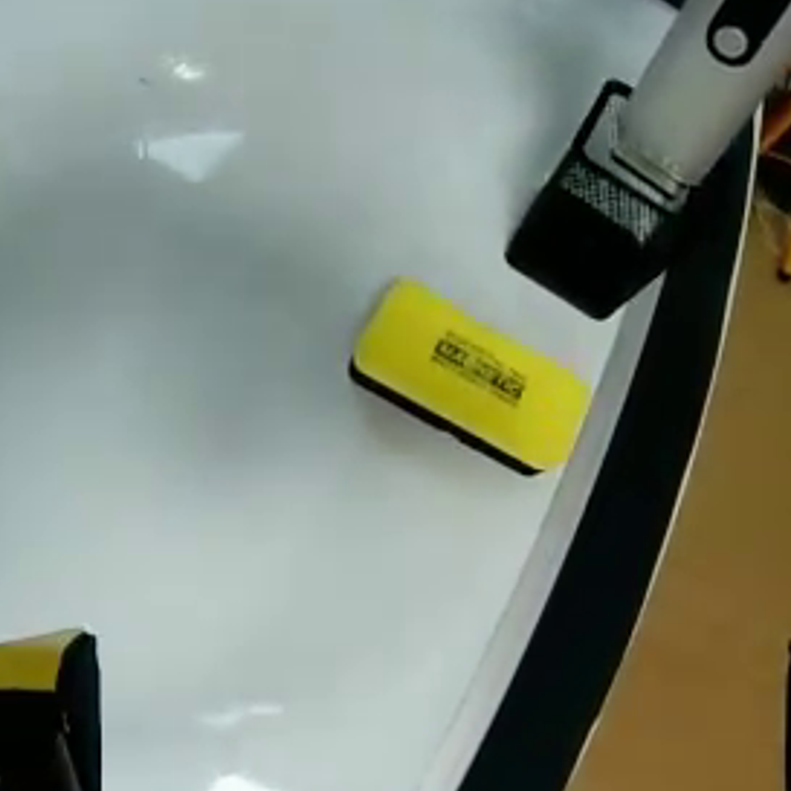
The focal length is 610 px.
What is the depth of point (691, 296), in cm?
37.7
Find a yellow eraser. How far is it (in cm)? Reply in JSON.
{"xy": [424, 354], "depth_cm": 27.9}
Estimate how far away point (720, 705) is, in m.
1.102
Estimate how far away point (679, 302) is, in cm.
37.2
